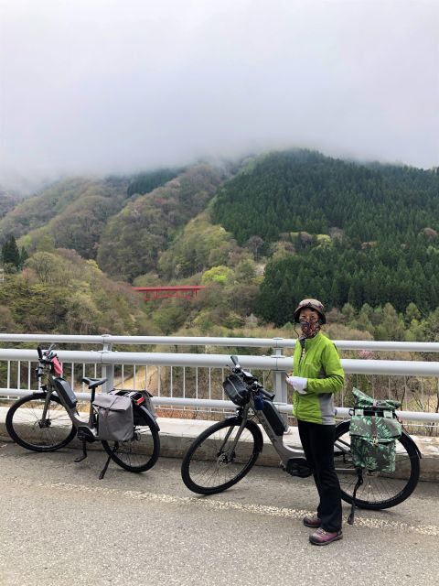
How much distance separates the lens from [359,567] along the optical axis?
2828 mm

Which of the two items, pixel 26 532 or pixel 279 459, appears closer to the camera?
pixel 26 532

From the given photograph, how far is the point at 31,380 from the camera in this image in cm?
648

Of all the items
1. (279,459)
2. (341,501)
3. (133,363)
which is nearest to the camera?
(341,501)

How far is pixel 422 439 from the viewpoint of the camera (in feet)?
14.8

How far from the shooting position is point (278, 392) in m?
4.71

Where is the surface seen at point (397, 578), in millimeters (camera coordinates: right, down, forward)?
(1056, 1691, 2707)

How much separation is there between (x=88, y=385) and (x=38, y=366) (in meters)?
0.70

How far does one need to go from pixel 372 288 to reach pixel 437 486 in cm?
7205

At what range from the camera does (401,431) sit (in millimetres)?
3391

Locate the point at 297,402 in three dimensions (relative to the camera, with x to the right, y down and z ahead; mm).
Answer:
(576, 806, 3361)

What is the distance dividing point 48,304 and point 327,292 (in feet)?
143

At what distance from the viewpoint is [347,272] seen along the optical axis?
258 ft

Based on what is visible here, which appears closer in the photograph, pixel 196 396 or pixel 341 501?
pixel 341 501

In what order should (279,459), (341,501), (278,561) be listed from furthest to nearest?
1. (279,459)
2. (341,501)
3. (278,561)

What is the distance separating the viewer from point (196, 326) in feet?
226

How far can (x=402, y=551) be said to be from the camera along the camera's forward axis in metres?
3.00

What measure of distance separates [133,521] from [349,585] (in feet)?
5.22

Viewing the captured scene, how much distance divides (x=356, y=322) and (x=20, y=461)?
6144 centimetres

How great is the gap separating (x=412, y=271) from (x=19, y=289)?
198 ft

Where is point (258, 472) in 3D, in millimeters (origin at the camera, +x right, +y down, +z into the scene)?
(369, 1704, 4324)

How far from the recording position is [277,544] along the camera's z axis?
309 cm

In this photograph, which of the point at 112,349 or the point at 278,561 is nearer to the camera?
the point at 278,561
